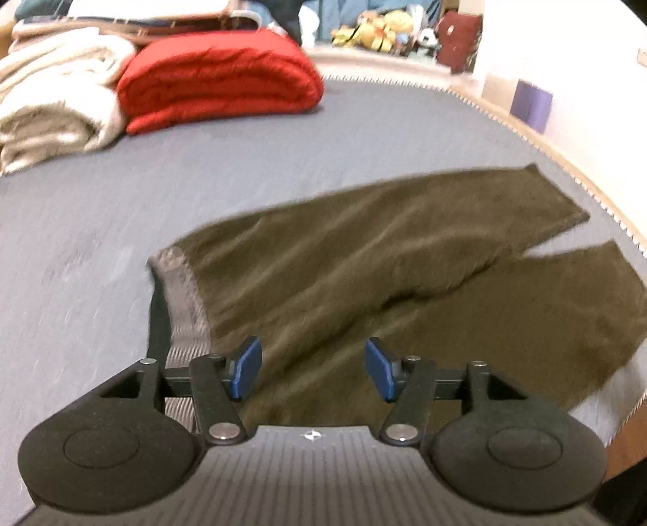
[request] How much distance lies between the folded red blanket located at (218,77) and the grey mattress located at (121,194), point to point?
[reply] 42.1 centimetres.
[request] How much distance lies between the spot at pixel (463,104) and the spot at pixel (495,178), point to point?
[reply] 83.5 centimetres.
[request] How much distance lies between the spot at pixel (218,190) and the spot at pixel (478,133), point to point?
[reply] 92.0 centimetres.
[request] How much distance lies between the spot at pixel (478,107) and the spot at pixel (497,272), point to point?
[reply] 126.5 centimetres.
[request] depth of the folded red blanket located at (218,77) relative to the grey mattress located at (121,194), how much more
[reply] 14.6 centimetres.
